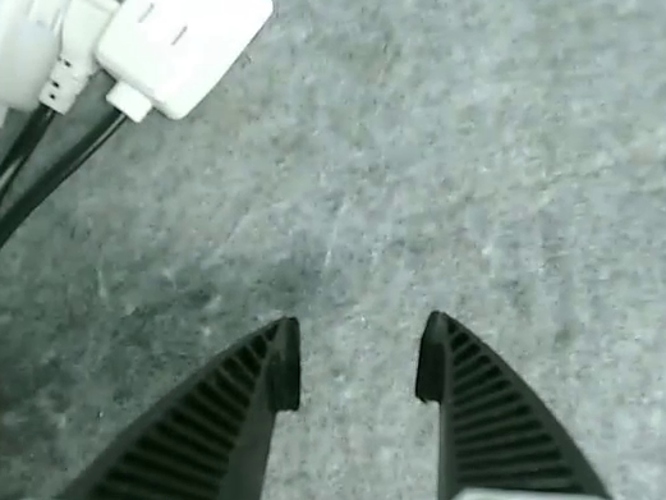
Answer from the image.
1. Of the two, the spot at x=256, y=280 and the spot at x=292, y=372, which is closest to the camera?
Measured from the camera, the closer of the spot at x=256, y=280 and the spot at x=292, y=372 is the spot at x=292, y=372.
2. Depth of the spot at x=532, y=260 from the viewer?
The spot at x=532, y=260 sits 6.5 inches from the camera.
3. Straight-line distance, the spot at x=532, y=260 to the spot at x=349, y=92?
The spot at x=532, y=260 and the spot at x=349, y=92 sit about 2.9 inches from each other.
